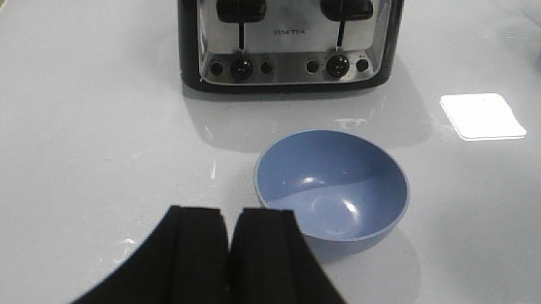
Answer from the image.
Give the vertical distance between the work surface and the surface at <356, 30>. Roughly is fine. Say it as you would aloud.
Nine centimetres

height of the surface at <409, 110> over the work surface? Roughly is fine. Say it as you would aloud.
Zero centimetres

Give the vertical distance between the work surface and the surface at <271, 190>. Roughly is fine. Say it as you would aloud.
Two centimetres

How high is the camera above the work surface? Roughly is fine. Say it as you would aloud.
Thirty-seven centimetres

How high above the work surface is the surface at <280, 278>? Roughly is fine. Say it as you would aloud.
Twenty-nine centimetres

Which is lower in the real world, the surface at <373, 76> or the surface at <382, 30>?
The surface at <373, 76>

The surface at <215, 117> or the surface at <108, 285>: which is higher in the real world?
The surface at <108, 285>

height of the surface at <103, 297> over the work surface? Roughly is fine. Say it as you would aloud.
Thirty centimetres

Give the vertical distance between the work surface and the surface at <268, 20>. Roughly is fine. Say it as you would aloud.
Eleven centimetres

